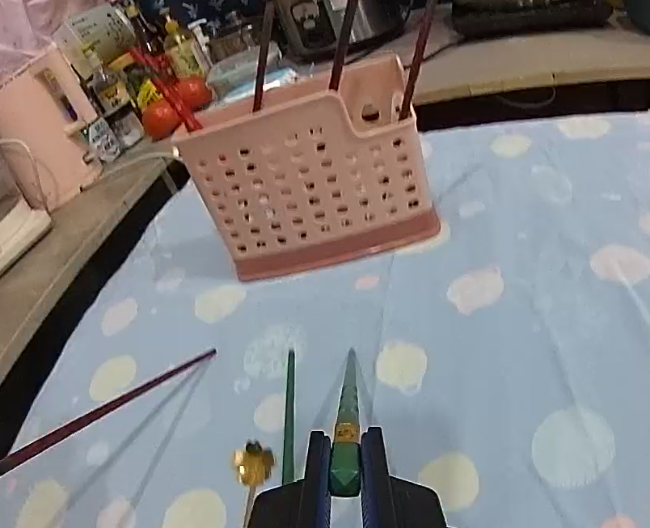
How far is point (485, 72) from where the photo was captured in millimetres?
639

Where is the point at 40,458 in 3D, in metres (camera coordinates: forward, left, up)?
(0.357, 0.248, -0.159)

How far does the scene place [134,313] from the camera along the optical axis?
0.47 m

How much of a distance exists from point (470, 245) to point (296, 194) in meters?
0.14

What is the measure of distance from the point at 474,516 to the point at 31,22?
1.28m

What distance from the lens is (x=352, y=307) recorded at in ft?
1.22

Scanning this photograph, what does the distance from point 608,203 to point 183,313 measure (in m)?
0.38

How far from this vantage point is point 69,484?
0.32 meters

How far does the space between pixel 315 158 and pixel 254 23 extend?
0.90m

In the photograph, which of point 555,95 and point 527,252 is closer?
point 527,252

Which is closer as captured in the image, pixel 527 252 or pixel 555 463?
pixel 555 463

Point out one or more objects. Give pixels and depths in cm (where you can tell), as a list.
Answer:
- pink perforated utensil basket (311,177): 38.6 cm
- green chopstick (348,403)
- gold spoon (255,462): 28.4 cm
- pink kettle (46,120): 71.0 cm
- counter (587,63): 57.8 cm

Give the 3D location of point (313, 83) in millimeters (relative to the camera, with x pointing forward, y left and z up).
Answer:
(399, 11, 150)

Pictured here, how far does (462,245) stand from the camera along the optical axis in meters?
0.39

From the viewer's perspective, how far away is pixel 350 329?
35.6 centimetres

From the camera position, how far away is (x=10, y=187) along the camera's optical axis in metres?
0.70

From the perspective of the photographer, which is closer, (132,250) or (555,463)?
(555,463)

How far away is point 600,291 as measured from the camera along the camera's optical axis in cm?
30.3
